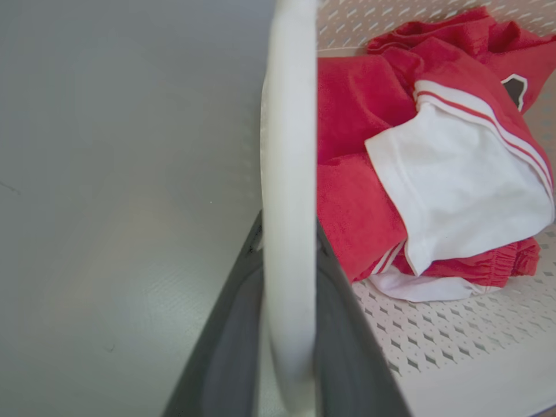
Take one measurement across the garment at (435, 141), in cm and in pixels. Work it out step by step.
Actual span ≈ 16.0 cm
Endpoints: (430, 275), (441, 23)
Span in the image = √((441 − 430)² + (275 − 23)²) = 252 px
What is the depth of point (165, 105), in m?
0.206
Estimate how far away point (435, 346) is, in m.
0.157
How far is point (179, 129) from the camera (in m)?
0.208
